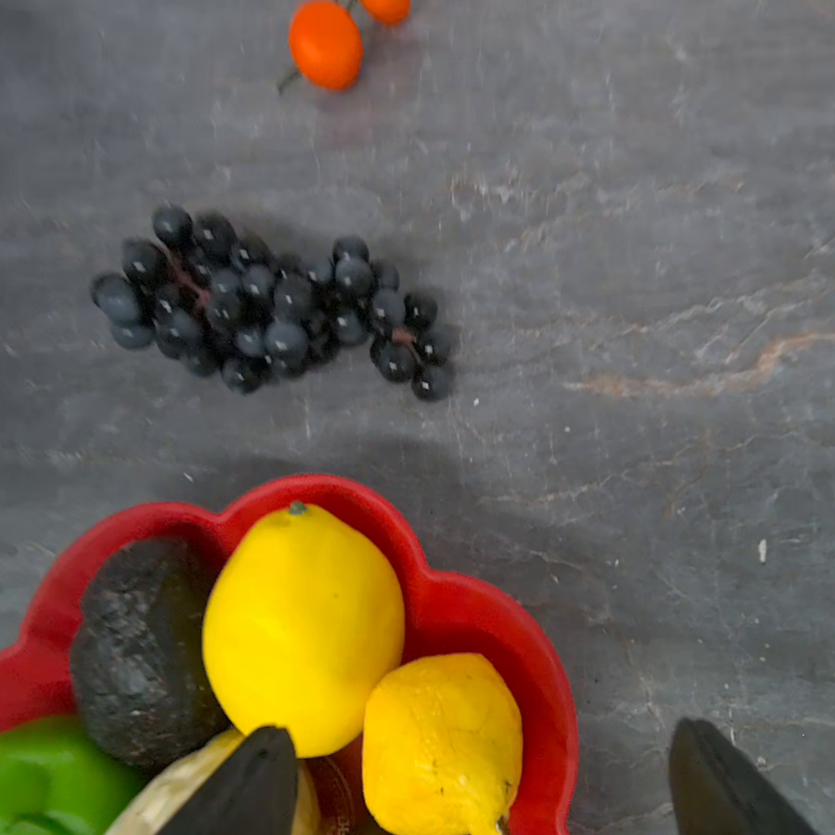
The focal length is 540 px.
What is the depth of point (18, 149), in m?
0.362
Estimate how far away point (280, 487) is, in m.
0.214
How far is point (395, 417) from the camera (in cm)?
27.5
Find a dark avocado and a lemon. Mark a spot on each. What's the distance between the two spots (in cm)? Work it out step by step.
Dark avocado: at (150, 710), depth ≈ 18.7 cm
Lemon: at (306, 609), depth ≈ 17.6 cm
Offset in the image plane ≈ 6.8 cm
Depth offset = 18.7 - 17.6 = 1.1 cm
Total distance = √(offset in the image plane² + depth offset²) = √(6.8² + 1.1²) = 6.9 cm
